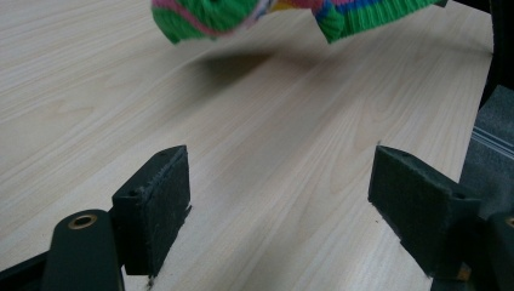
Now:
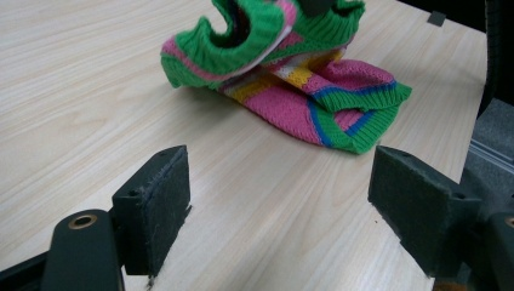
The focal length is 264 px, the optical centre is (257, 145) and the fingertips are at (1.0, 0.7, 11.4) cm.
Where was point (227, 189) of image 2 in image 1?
[220, 178]
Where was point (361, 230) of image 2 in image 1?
[360, 218]
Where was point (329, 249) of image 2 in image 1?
[326, 238]
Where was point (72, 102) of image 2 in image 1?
[56, 90]
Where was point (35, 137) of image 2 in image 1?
[18, 127]
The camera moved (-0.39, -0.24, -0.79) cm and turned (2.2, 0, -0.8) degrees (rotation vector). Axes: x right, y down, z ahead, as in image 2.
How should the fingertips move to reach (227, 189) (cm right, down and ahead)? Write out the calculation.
In image 1: (220, 178)
Lens distortion: small
With the camera's turn undone = (220, 178) rotated by (-2.2, 0, 0.8) degrees = (219, 188)
Disparity in x = 219 - 227 = -8 px, too small to triangulate
Depth ~ 17.4 cm
Right of the camera = (x - centre x) * depth / focal length = (227 - 257) * 17.4 / 264 = -2.0 cm
Down from the camera = (y - centre y) * depth / focal length = (189 - 145) * 17.4 / 264 = 2.9 cm
From the fingertips = (right, down, depth) - fingertips = (-2.0, 2.9, 17.4) - (1.0, 0.7, 11.4) = (-3.0, 2.2, 6.0) cm
Between the fingers? no
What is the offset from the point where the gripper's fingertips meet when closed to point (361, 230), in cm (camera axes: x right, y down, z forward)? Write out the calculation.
In image 1: (360, 218)
Lens distortion: small
With the camera's turn undone = (360, 218) rotated by (-2.2, 0, 0.8) degrees = (360, 230)
Disparity in x = 360 - 361 = -1 px, too small to triangulate
Depth ~ 16.7 cm
Right of the camera = (x - centre x) * depth / focal length = (361 - 257) * 16.7 / 264 = 6.6 cm
Down from the camera = (y - centre y) * depth / focal length = (230 - 145) * 16.7 / 264 = 5.4 cm
From the fingertips = (right, down, depth) - fingertips = (6.6, 5.4, 16.7) - (1.0, 0.7, 11.4) = (5.6, 4.7, 5.3) cm
Between the fingers? no
